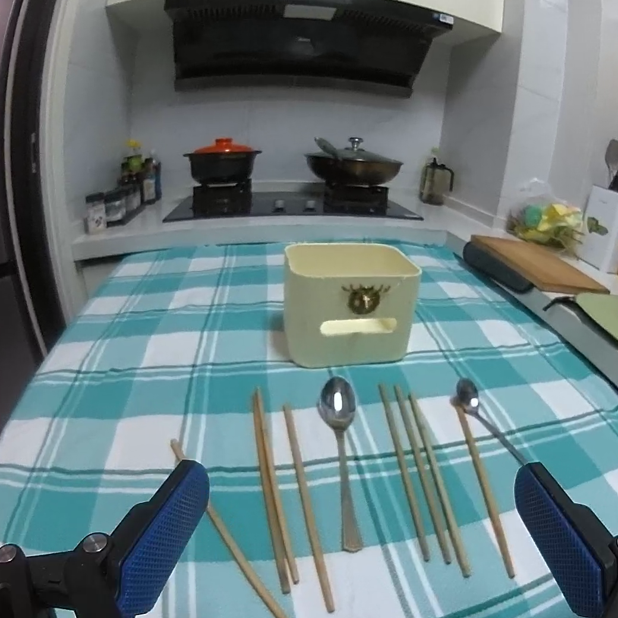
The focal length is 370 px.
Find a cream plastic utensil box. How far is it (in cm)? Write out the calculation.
Location: (350, 298)
Endpoints: (284, 305), (415, 305)
Span in pixels = 415 - 284 = 131 px
Physical span ~ 16.1 cm
Distance from the camera = focal length * physical span / span in pixels = 370 * 16.1 / 131 = 45.5 cm
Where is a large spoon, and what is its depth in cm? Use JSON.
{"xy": [337, 399], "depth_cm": 38.5}
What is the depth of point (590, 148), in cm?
81.7
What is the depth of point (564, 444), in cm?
37.7
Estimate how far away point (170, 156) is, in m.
1.103
